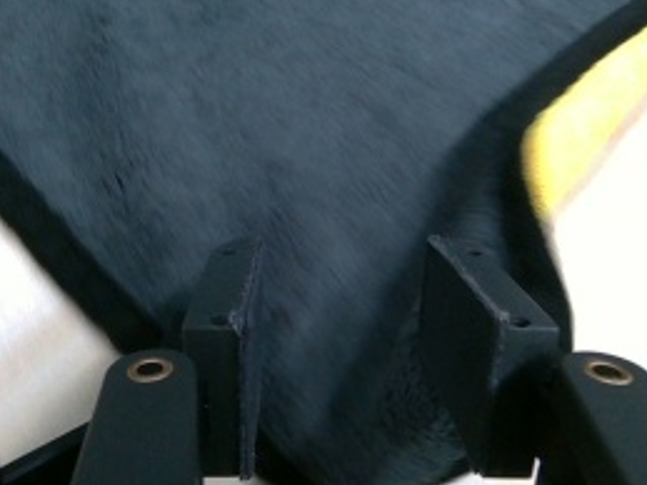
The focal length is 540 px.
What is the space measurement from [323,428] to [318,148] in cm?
7.8

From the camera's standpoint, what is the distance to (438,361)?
0.095 meters

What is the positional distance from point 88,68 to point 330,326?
0.096 m

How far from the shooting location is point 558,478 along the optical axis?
70mm

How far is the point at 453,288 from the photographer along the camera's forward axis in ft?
0.298

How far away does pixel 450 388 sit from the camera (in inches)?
3.52

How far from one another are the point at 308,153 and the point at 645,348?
109 millimetres

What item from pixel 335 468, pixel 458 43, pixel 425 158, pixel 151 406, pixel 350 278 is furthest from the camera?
pixel 458 43

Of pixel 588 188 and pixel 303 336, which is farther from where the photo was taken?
pixel 588 188

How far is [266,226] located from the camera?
0.141 metres

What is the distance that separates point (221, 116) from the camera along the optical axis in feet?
0.502

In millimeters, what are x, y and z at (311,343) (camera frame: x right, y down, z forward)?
(-3, 24, 128)

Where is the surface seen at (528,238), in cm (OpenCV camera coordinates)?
(5.8, -0.1, 15.6)

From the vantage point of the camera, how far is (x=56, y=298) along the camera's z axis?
0.389ft

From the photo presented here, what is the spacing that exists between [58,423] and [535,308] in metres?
0.093

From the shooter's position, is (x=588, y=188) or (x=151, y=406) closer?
(x=151, y=406)

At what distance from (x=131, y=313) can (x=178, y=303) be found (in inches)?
0.42

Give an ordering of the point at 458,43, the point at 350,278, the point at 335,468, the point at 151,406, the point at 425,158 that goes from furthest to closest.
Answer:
the point at 458,43
the point at 425,158
the point at 350,278
the point at 335,468
the point at 151,406

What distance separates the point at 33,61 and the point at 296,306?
0.322ft

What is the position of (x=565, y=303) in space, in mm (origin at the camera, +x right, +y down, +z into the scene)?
(64, 16, 147)

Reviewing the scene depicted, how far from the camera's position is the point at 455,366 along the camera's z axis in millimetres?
87

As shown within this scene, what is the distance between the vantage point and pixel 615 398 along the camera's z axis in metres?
0.064

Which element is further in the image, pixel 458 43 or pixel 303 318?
pixel 458 43
